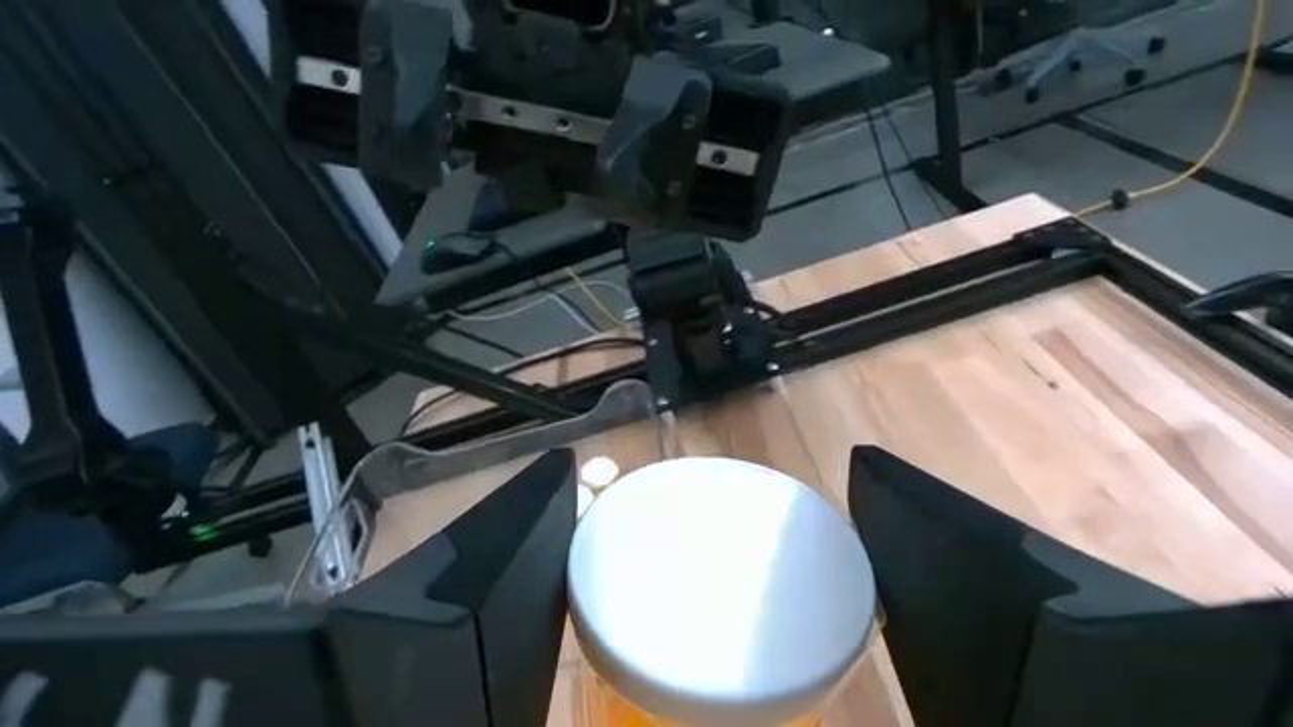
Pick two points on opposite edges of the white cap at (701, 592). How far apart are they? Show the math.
Real size ≈ 4.1 cm
Edges: (570, 592), (873, 592)
Apparent size = 873 - 570 = 303 px
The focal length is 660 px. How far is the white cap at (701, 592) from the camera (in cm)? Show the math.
Distance = focal length * real size / apparent size = 660 * 4.1 / 303 = 8.9 cm
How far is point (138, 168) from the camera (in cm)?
47.5
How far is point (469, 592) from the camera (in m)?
0.062
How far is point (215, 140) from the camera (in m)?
2.611
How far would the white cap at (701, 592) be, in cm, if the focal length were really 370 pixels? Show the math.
Distance = focal length * real size / apparent size = 370 * 4.1 / 303 = 5.0 cm
